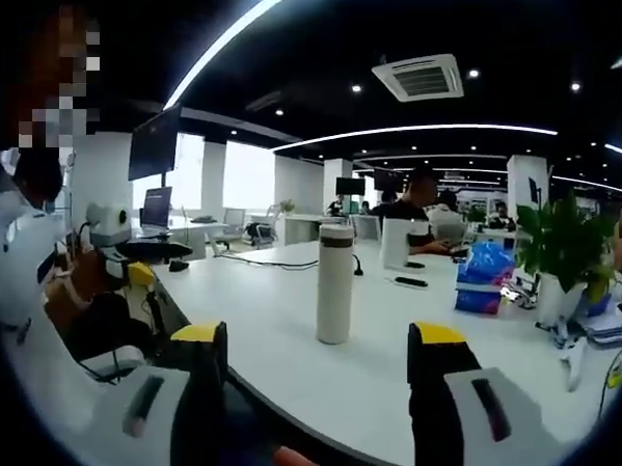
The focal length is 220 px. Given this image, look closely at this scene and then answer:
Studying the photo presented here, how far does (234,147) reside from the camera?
525.1 centimetres

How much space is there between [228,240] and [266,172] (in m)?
2.960

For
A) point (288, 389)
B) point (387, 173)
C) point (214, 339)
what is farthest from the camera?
point (387, 173)

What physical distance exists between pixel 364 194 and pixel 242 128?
3206mm

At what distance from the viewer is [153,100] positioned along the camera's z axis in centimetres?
258.3

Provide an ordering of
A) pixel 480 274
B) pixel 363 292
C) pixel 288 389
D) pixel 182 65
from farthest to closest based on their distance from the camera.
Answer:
pixel 182 65
pixel 363 292
pixel 480 274
pixel 288 389

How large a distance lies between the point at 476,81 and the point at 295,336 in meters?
3.626

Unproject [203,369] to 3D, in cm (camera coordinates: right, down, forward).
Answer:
(-4.2, 5.3, 6.5)

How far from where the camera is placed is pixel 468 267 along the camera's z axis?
17.29 inches

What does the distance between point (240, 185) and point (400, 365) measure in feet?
18.880

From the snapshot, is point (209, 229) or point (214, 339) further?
point (209, 229)

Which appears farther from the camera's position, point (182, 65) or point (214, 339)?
point (182, 65)

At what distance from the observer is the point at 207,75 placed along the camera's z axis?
2481 mm

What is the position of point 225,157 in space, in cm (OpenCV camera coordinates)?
(-219.6, -193.5, 509.6)

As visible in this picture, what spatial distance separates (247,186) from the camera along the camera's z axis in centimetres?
564.5

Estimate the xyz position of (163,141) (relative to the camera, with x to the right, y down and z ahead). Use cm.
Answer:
(-79.2, -48.0, 90.1)

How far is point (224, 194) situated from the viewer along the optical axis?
518.7 centimetres

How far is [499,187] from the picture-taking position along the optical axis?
4604 mm

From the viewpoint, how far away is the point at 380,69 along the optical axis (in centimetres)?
190.2

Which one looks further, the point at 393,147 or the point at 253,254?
the point at 393,147

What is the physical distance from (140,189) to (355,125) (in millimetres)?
4892

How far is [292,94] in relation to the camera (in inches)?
130.88

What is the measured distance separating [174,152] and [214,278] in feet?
2.183
